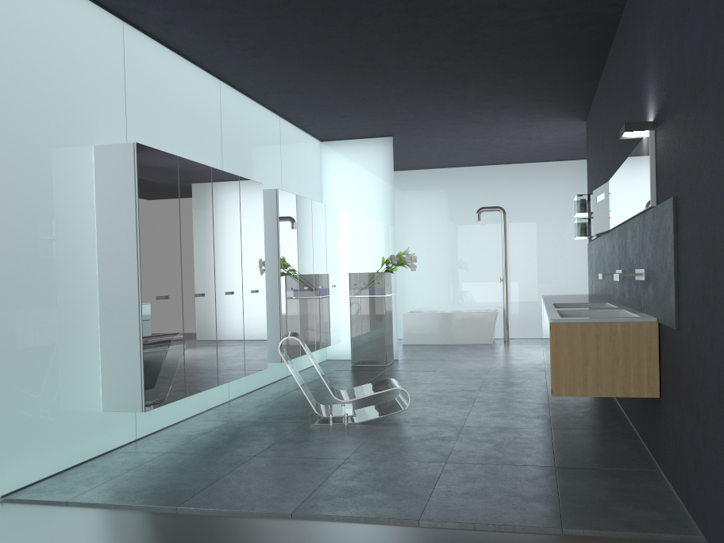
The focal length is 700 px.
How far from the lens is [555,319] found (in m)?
5.03

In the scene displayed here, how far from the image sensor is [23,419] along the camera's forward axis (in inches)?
196

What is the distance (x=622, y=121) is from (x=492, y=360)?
568cm

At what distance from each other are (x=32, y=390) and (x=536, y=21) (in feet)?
17.6

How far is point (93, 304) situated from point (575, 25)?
5.10m

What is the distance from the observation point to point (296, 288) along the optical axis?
9.53 metres

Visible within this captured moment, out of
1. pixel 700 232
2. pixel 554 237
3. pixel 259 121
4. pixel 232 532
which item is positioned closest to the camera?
pixel 700 232

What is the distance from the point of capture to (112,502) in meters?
4.57

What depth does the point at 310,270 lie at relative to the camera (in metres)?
10.1

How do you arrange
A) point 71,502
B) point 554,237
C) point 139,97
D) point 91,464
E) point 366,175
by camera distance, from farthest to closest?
point 554,237 → point 366,175 → point 139,97 → point 91,464 → point 71,502

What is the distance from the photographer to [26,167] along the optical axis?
5.11m

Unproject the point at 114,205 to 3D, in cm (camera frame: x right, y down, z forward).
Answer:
(-204, -55, 584)

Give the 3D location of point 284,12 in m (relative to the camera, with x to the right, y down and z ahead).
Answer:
(-0.69, -2.30, 6.30)

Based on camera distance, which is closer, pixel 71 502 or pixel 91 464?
pixel 71 502

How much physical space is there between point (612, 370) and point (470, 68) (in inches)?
175

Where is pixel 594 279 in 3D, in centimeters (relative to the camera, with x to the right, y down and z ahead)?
(331, 11, 998)

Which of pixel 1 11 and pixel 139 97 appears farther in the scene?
pixel 139 97

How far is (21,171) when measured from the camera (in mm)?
5052

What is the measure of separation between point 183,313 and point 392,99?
4517mm

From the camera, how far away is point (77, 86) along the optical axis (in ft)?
18.8

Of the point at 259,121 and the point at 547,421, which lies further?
the point at 259,121

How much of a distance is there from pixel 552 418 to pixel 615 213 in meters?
2.15

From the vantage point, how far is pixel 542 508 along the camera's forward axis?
4.20 metres
